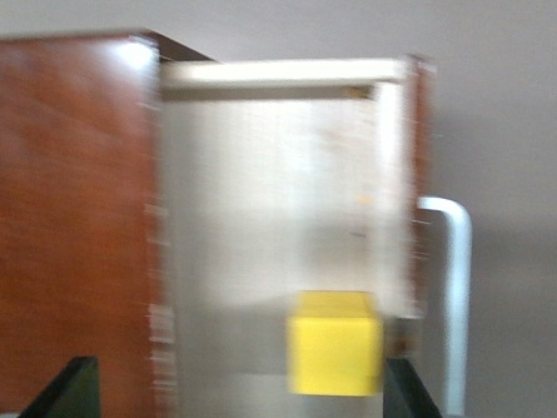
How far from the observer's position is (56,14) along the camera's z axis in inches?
17.57

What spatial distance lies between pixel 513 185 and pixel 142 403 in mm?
344

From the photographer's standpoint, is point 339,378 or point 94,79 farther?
point 339,378

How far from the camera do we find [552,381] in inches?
17.74

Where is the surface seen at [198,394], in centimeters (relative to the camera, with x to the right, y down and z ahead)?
(-5.7, 13.1, 34.7)

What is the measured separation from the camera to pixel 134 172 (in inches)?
9.68

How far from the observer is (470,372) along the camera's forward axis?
18.07 inches

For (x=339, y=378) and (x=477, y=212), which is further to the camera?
(x=477, y=212)

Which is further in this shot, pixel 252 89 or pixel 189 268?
pixel 189 268

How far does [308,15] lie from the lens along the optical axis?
16.49 inches

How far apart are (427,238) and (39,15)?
41.9cm

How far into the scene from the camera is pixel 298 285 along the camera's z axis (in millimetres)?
324

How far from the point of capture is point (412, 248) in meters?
0.274

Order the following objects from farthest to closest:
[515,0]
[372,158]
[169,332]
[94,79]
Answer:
[515,0] > [372,158] > [169,332] > [94,79]

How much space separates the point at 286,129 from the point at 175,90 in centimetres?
7.3

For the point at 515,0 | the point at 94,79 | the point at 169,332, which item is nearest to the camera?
the point at 94,79

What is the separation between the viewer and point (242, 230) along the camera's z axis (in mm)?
322

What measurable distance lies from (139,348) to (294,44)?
0.947 ft

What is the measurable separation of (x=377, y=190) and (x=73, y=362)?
201 millimetres

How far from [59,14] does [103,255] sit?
305mm

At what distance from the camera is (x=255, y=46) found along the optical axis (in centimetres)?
42.9

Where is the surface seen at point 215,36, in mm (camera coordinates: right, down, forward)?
(-57, -156, 432)

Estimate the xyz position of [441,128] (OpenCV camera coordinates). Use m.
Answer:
(0.142, -0.071, 0.422)
